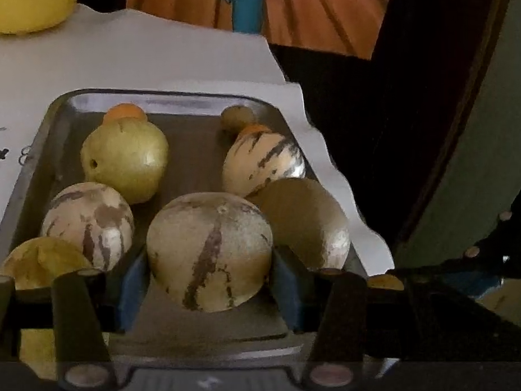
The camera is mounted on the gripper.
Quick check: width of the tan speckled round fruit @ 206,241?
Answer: 0.05 m.
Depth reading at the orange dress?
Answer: 0.89 m.
